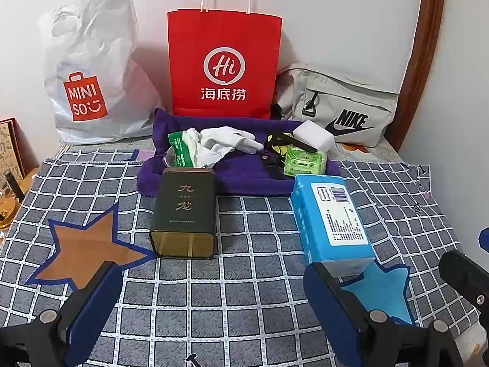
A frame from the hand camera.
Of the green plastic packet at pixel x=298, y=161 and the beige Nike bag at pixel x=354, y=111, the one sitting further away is the beige Nike bag.
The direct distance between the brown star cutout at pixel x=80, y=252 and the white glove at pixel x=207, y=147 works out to 28.6 cm.
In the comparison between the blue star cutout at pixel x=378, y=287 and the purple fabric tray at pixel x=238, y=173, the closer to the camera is the blue star cutout.
